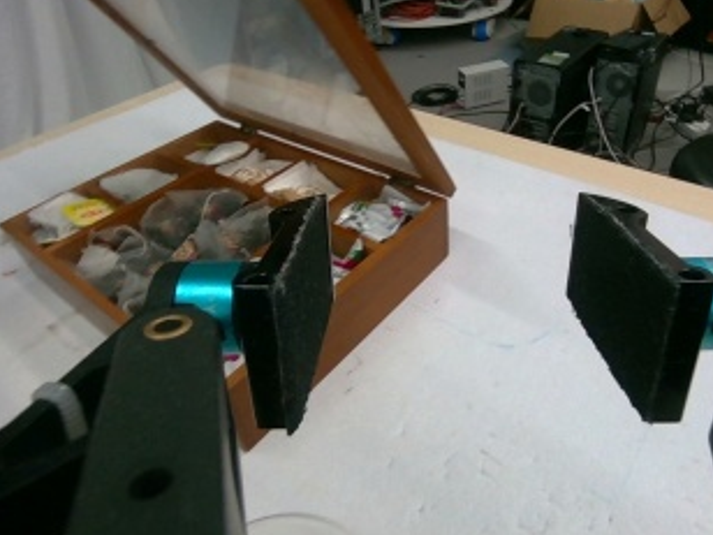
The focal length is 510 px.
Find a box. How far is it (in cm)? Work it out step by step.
Location: (591, 8)
Opposite edges: (533, 11), (686, 11)
Size in pixels = 686 - 533 = 153 px
Actual size ~ 73.8 cm
Distance from the camera = focal length * actual size / size in pixels = 510 * 73.8 / 153 = 246.0 cm
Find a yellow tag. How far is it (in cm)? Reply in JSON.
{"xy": [82, 211], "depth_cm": 36.3}
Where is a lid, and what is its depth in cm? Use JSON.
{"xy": [262, 47], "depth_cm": 28.5}
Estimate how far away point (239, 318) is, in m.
0.076
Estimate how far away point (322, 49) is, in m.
0.247
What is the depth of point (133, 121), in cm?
60.7
